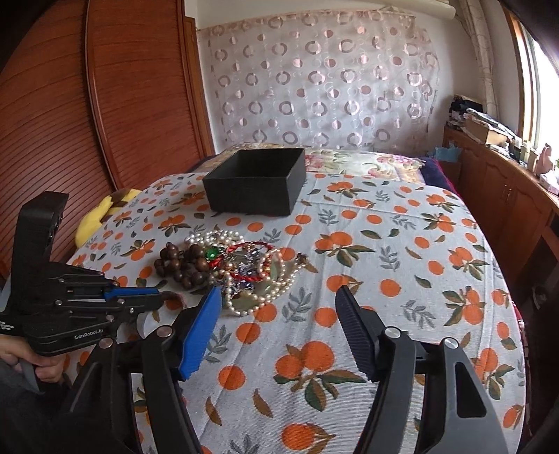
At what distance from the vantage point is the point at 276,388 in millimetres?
126

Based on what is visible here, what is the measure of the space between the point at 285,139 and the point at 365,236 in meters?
2.095

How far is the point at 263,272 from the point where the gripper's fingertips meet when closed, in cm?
6.8

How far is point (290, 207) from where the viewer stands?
0.278m

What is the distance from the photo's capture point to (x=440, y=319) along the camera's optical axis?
142 millimetres

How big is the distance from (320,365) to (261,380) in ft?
0.146

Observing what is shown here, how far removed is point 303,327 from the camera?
16.4 centimetres

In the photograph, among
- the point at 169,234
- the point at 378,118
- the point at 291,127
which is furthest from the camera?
the point at 291,127

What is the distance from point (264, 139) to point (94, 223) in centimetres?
198.7

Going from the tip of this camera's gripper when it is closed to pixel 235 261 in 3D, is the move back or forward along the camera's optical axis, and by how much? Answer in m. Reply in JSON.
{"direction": "forward", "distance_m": 0.084}

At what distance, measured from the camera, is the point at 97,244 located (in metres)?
0.295

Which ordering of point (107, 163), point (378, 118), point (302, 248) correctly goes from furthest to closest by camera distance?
point (378, 118) → point (107, 163) → point (302, 248)

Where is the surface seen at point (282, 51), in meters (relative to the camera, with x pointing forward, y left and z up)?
(1.481, -0.041, 1.750)

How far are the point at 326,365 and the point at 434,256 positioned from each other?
0.565 feet

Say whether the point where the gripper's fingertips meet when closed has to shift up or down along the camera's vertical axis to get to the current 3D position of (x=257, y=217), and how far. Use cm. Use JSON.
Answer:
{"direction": "up", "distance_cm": 6.1}

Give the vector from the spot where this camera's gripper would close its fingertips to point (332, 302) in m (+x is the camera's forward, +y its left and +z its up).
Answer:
(0.050, -0.047, -0.022)

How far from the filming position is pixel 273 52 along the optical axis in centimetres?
150.9

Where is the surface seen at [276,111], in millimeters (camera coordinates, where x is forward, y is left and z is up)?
(1906, 24, 1250)

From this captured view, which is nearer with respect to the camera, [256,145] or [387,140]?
[256,145]

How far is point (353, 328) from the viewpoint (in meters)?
0.082

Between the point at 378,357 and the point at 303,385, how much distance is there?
0.092m

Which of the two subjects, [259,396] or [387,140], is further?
[387,140]

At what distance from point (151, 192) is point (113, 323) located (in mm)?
391

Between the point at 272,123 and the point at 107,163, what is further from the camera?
the point at 272,123

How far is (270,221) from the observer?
285 millimetres

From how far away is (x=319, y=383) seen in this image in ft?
0.410

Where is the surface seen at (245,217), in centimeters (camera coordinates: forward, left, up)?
(30.0, 4.7, 2.6)
